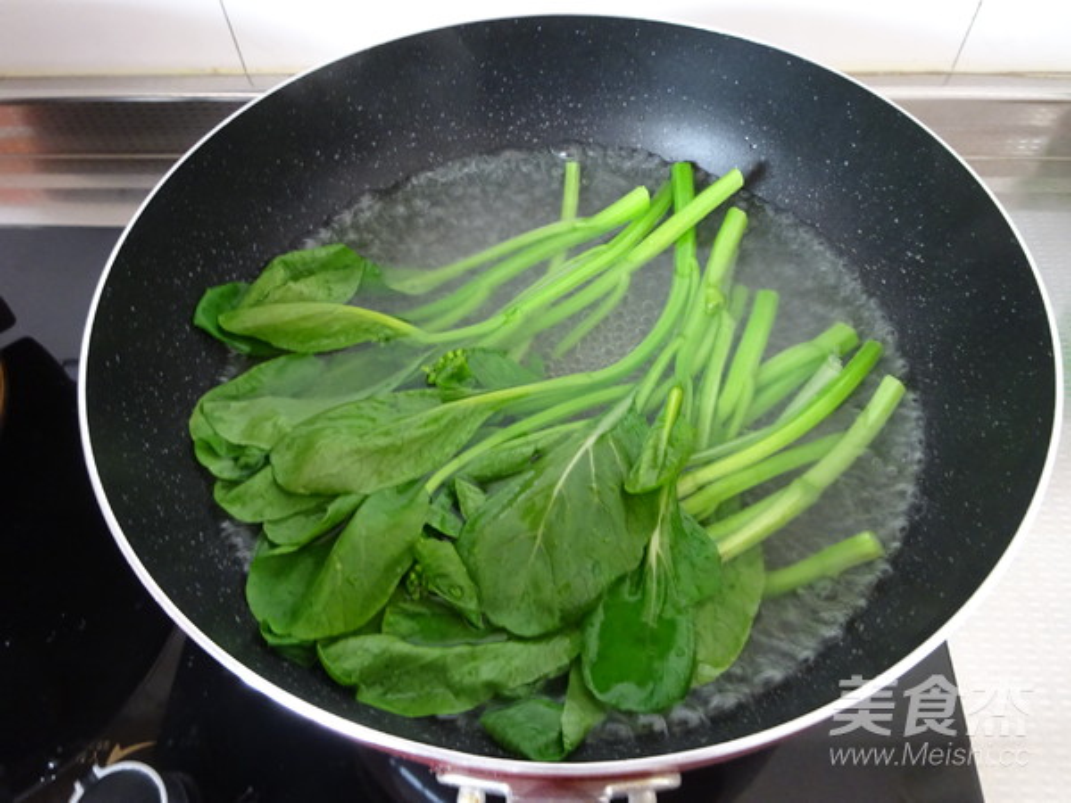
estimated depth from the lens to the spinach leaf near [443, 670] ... 40.0cm
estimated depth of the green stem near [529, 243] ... 52.3cm
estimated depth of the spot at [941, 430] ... 47.2cm
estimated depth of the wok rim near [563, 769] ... 37.2cm
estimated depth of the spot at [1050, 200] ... 56.7cm
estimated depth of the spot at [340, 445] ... 42.6cm
